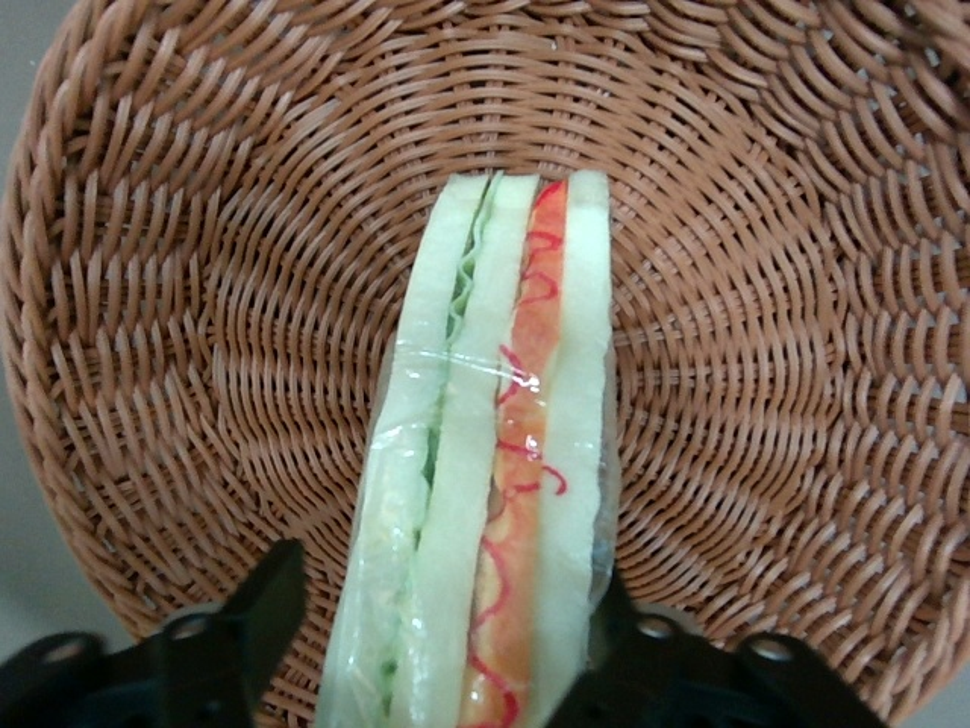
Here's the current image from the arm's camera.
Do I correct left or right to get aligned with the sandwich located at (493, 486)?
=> right
